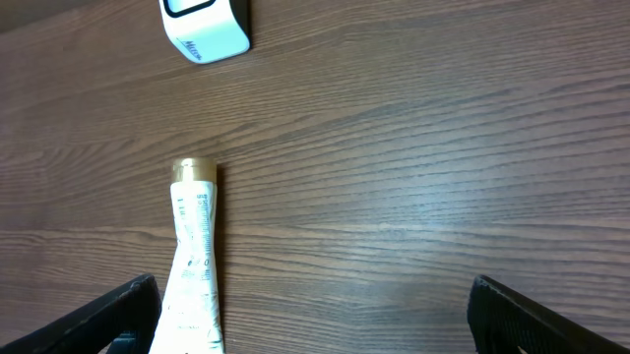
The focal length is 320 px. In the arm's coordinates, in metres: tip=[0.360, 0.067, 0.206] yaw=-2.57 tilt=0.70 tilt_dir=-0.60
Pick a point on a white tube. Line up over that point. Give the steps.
White tube: pixel (189, 324)
Going straight down, the gripper lands at: (385, 259)
Offset right in the image ≈ -0.187 m
Offset up in the image ≈ -0.064 m
Image right, in the arm's axes = (cos(yaw), sin(yaw)) = (cos(-2.57), sin(-2.57)) = (-0.841, -0.541)
Image up, in the arm's axes = (-sin(yaw), cos(yaw)) = (0.541, -0.841)
Move = offset right * image right + offset up * image up = -0.187 * (-0.841, -0.541) + (-0.064) * (0.541, -0.841) = (0.123, 0.155) m
Target = tip + move = (0.360, 0.067) + (0.123, 0.155) = (0.483, 0.222) m
Distance to move = sqrt(0.123^2 + 0.155^2) = 0.198 m
Lined up already (within 0.02 m)? 0.198 >= 0.02, so no
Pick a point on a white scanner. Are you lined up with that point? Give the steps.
White scanner: pixel (207, 25)
Going straight down, the gripper lands at: (385, 259)
Offset right in the image ≈ -0.178 m
Offset up in the image ≈ 0.251 m
Image right, in the arm's axes = (cos(yaw), sin(yaw)) = (cos(-2.57), sin(-2.57)) = (-0.841, -0.541)
Image up, in the arm's axes = (-sin(yaw), cos(yaw)) = (0.541, -0.841)
Move = offset right * image right + offset up * image up = -0.178 * (-0.841, -0.541) + 0.251 * (0.541, -0.841) = (0.285, -0.115) m
Target = tip + move = (0.360, 0.067) + (0.285, -0.115) = (0.645, -0.048) m
Distance to move = sqrt(0.285^2 + (-0.115)^2) = 0.307 m
Lined up (within 0.02 m)? 0.307 >= 0.02, so no
